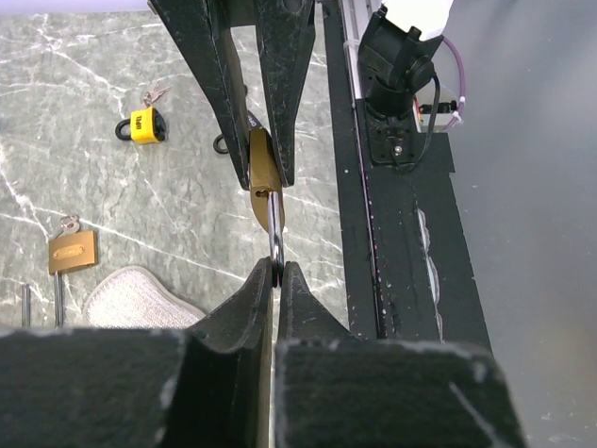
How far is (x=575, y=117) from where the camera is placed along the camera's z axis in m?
0.538

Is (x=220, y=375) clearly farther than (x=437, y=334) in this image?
No

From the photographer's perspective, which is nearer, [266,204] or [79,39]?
[266,204]

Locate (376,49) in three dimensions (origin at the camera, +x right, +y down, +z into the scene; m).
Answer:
(0.091, -0.203, 0.428)

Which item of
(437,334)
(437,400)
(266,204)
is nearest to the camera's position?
(437,400)

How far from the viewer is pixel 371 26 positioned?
0.421m

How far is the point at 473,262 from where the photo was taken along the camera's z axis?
0.452 m

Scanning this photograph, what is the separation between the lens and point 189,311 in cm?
42.1

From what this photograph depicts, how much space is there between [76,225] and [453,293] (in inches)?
18.98

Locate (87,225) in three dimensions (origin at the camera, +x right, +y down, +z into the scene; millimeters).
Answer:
(-278, 2, 480)

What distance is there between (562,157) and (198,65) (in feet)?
1.826

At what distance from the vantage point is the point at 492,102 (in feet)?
1.798

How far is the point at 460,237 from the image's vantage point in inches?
18.25

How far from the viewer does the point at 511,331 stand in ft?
1.376

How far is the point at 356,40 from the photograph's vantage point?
592 mm

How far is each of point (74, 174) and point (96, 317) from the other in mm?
215

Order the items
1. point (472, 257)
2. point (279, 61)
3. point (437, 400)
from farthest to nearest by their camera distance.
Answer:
point (472, 257) > point (279, 61) > point (437, 400)

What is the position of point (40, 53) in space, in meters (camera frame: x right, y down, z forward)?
(-0.427, -0.282, 0.603)

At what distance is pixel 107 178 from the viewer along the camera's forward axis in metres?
0.508

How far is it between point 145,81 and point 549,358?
66.2 cm

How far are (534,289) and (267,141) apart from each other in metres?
0.425

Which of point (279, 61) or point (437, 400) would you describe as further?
point (279, 61)

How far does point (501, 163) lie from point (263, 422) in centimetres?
53.0
